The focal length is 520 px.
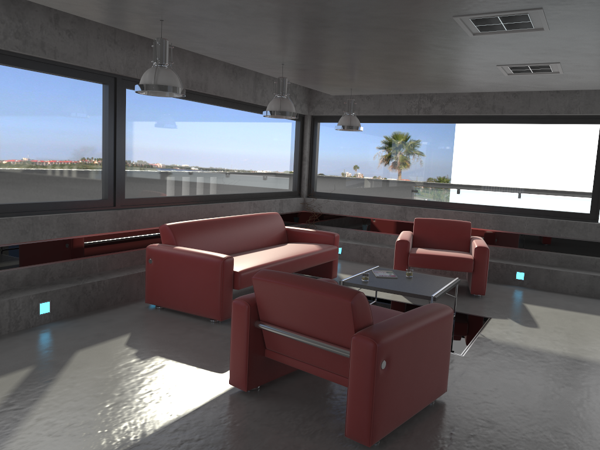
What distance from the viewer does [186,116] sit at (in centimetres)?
683

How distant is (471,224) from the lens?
292 inches

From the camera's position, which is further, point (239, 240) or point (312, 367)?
point (239, 240)

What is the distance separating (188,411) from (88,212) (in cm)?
297

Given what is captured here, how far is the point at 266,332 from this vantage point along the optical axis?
3525mm

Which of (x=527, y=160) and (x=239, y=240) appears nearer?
(x=239, y=240)

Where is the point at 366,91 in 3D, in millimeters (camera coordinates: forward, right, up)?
(7337, 939, 1882)

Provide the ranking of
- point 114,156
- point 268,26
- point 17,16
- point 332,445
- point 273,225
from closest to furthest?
point 332,445 < point 268,26 < point 17,16 < point 114,156 < point 273,225

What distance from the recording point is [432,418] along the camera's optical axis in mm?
3355

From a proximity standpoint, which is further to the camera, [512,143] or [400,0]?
[512,143]

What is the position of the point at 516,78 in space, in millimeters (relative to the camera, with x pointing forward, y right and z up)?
(5762, 2401, 1621)

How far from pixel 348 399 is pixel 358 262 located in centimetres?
571

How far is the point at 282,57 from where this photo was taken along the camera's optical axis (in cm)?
522

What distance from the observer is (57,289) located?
16.1 ft

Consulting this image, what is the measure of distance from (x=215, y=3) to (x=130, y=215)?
3.15 m

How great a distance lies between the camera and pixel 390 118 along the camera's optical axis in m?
8.74

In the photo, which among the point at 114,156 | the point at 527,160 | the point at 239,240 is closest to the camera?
the point at 114,156

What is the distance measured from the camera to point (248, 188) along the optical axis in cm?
821

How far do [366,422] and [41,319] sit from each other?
3345mm

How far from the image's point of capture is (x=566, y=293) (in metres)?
7.11

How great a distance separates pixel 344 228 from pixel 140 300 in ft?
14.3

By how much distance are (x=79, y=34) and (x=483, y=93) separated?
222 inches

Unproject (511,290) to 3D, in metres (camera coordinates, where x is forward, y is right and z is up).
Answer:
(7.16, 2.92, -0.90)
